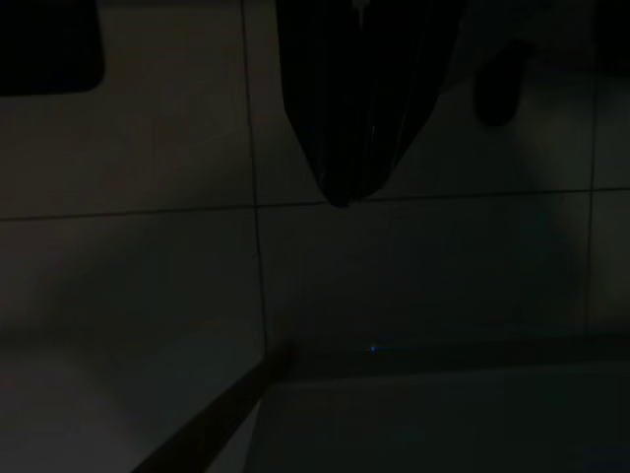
(1) please estimate depth for pixel (274, 205)
Answer in cm. A rough figure will do.
Solution: 65
(2) Estimate how far from the lens pixel (241, 157) is. Answer in cm. A rough figure will do.
Solution: 63
(3) Let me know the depth of pixel (267, 173). Answer in cm. A rough figure will do.
Solution: 64
(4) depth from camera for pixel (190, 449)
Answer in cm. A rough figure will do.
Solution: 34
(5) What distance is pixel (242, 186) from the camera at, in cm? A rough figure will do.
Solution: 64
(6) Need depth of pixel (254, 223) from the camera. Answer in cm. A rough figure will do.
Solution: 65
(7) Can you measure pixel (587, 169) to pixel (274, 205), in cm? A rough figure will do.
Solution: 53
(8) Please tell me the depth of pixel (587, 169) as seen from the camera. Answer in cm. A rough figure will do.
Solution: 65
